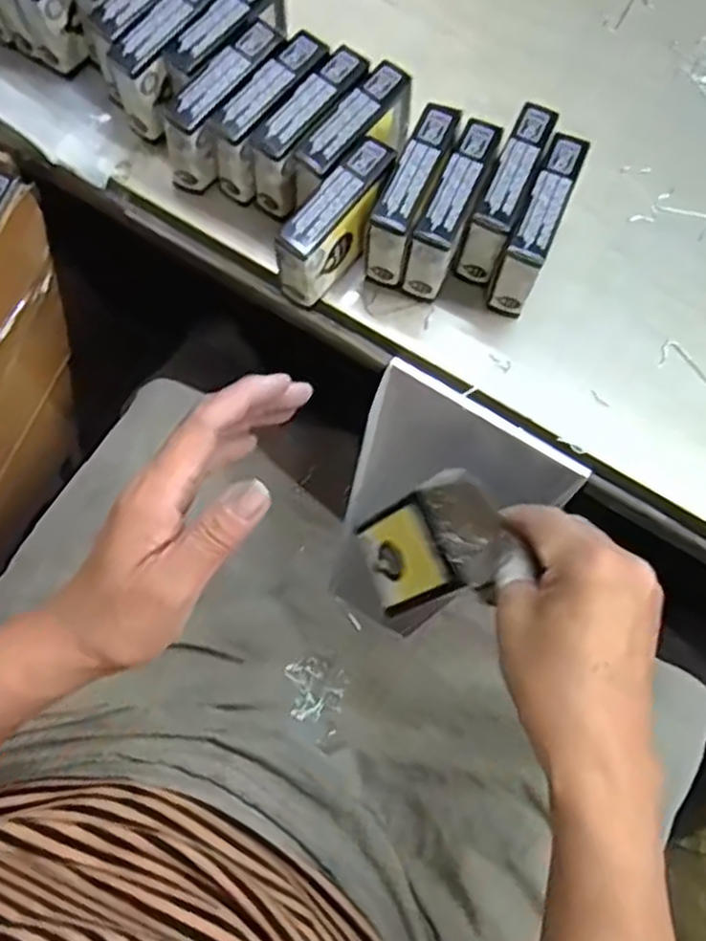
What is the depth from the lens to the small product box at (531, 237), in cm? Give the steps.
Opposite edges: (576, 138), (498, 313)
Actual size parallel to the image plane ≈ 9.7 cm
Size in pixels = √((576 - 498)² + (313 - 138)²) = 192 px
Focal length ≈ 740 px
Distance from the camera = focal length × actual size / size in pixels = 740 × 9.7 / 192 = 37.4 cm
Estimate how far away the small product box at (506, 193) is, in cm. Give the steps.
Opposite edges: (544, 107), (466, 281)
Actual size parallel to the image plane ≈ 9.7 cm
Size in pixels = √((544 - 466)² + (281 - 107)²) = 191 px
Distance from the camera = focal length × actual size / size in pixels = 740 × 9.7 / 191 = 37.6 cm
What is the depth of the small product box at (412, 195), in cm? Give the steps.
Opposite edges: (440, 105), (372, 282)
Actual size parallel to the image plane ≈ 9.5 cm
Size in pixels = √((440 - 372)² + (282 - 105)²) = 190 px
Distance from the camera = focal length × actual size / size in pixels = 740 × 9.5 / 190 = 37.0 cm
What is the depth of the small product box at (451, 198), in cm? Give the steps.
Opposite edges: (484, 122), (411, 297)
Actual size parallel to the image plane ≈ 9.6 cm
Size in pixels = √((484 - 411)² + (297 - 122)²) = 190 px
Distance from the camera = focal length × actual size / size in pixels = 740 × 9.6 / 190 = 37.4 cm
